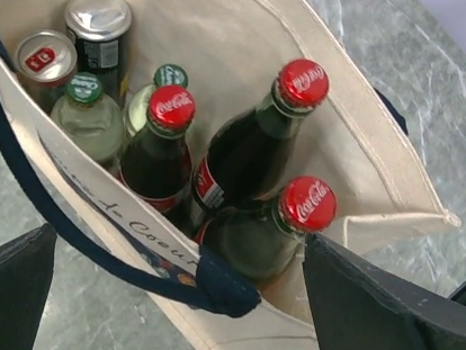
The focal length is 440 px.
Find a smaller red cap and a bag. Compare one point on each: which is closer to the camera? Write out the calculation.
Smaller red cap: pixel (170, 102), depth ≈ 25.2 cm
Bag: pixel (217, 15), depth ≈ 33.9 cm
Comparison: 25.2 < 33.9
Answer: smaller red cap
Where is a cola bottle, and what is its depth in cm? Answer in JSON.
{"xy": [258, 240], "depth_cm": 26.5}
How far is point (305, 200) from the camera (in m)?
0.206
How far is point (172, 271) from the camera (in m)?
0.297
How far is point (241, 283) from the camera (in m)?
0.216
